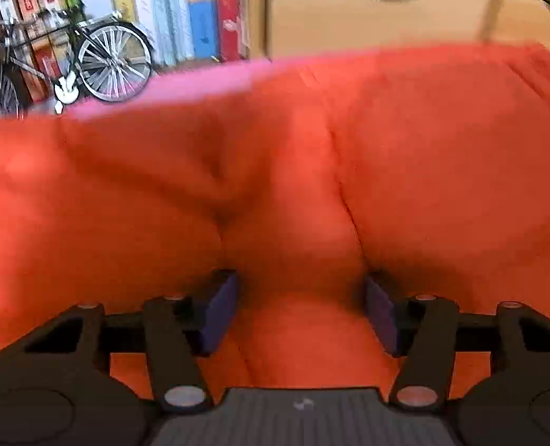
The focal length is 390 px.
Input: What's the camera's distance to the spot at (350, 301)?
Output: 13.3 centimetres
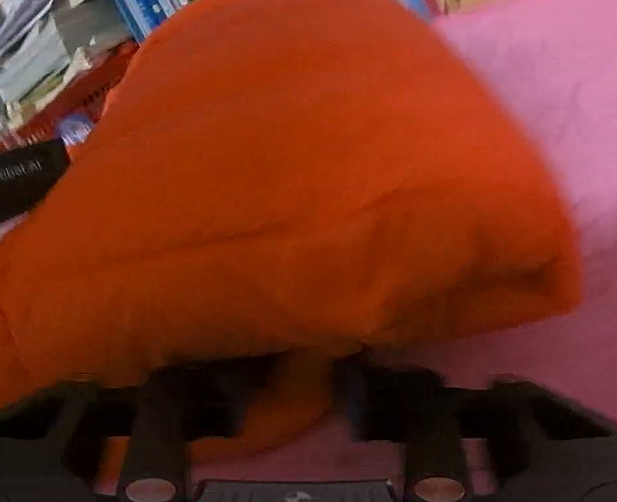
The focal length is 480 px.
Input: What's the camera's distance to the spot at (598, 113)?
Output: 22.2 centimetres
